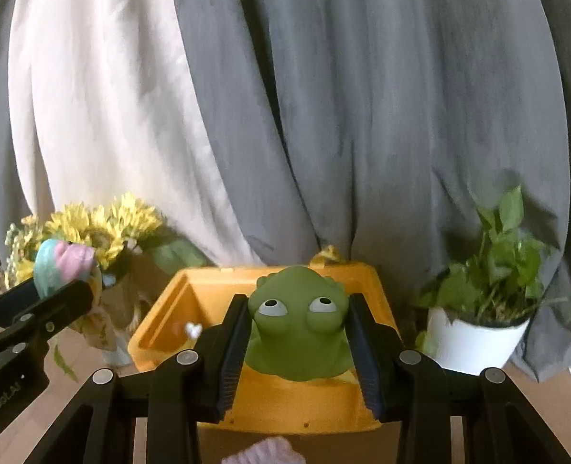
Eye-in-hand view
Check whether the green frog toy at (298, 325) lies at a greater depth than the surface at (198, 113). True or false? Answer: False
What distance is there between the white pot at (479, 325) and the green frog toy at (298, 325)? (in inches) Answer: 10
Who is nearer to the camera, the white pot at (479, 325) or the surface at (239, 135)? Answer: white pot at (479, 325)
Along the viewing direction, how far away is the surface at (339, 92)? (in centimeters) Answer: 36
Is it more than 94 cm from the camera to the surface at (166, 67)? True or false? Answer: False
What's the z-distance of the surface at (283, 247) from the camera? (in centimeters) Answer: 45
